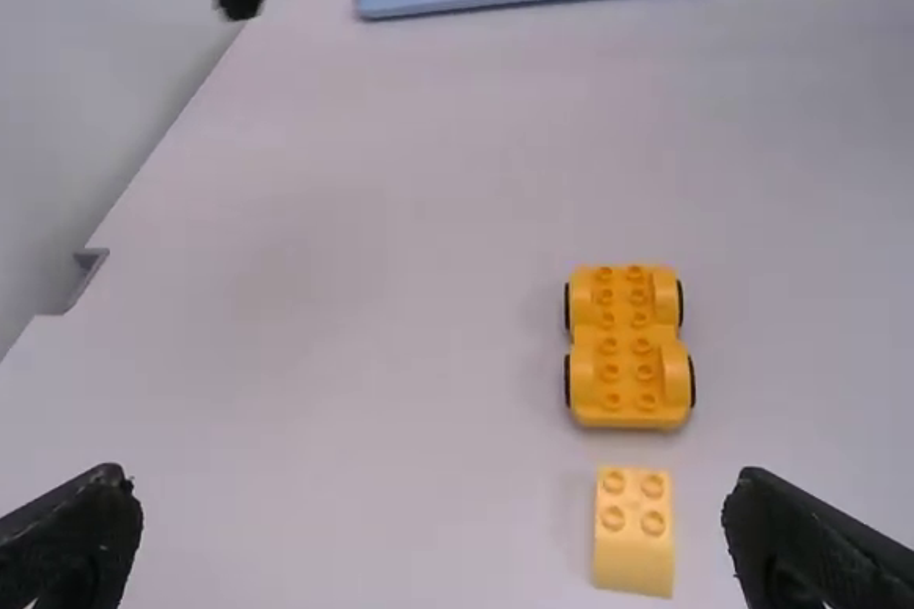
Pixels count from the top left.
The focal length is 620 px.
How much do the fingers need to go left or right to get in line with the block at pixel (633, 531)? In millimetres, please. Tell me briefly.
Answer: Approximately 88 mm right.
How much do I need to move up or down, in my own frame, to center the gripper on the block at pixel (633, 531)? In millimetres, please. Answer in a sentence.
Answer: Offset is 136 mm down.
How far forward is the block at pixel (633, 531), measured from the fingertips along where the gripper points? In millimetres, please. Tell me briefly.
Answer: Approximately 114 mm.
